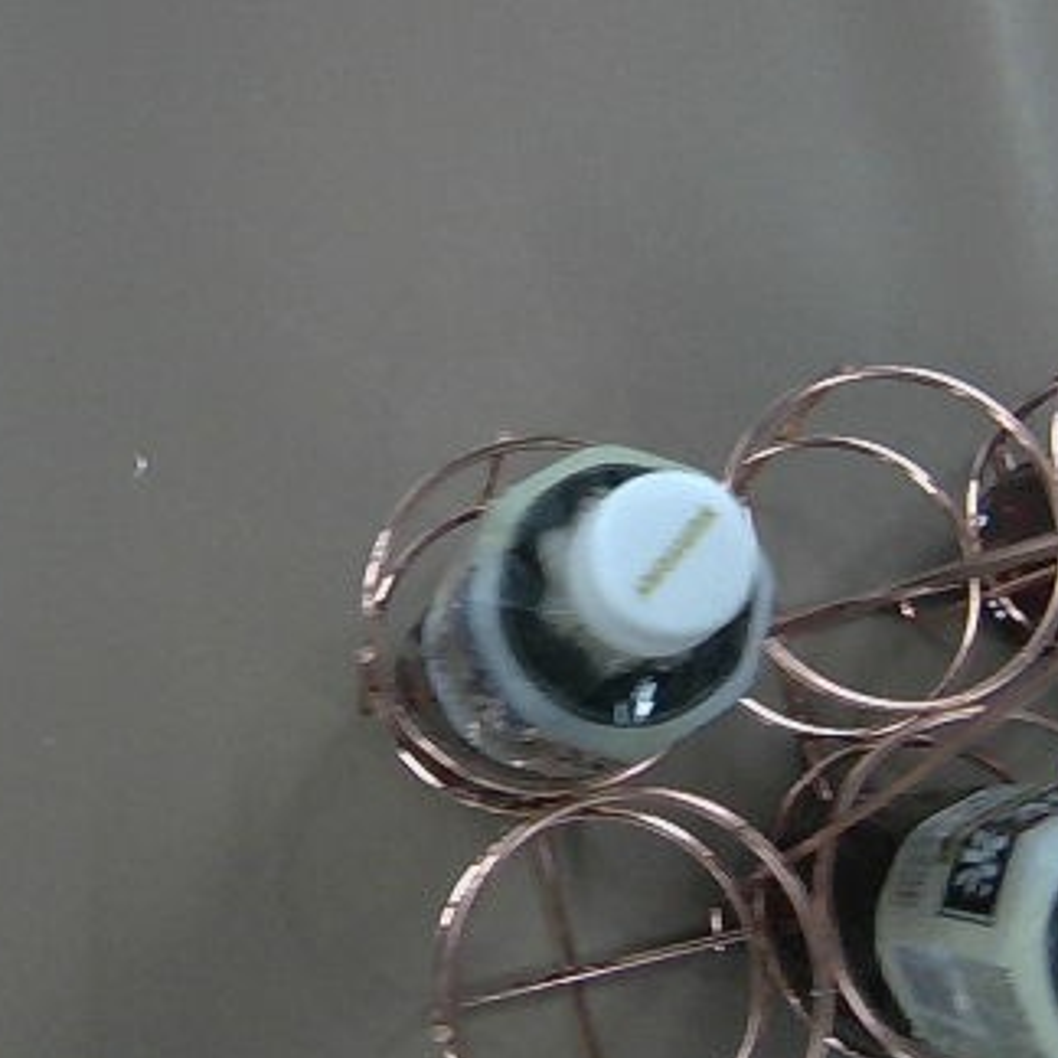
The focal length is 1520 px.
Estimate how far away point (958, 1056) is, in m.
0.359
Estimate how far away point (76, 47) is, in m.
0.530
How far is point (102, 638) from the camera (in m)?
0.472
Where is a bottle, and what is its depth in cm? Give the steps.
Position in the image: (599, 625)
Edge pixels: (530, 480), (663, 746)
Apparent size = √((663 − 530)² + (746 − 480)²) = 297 px
True size ≈ 6.1 cm
Distance = focal length × true size ÷ apparent size = 1520 × 6.1 ÷ 297 = 31.2 cm
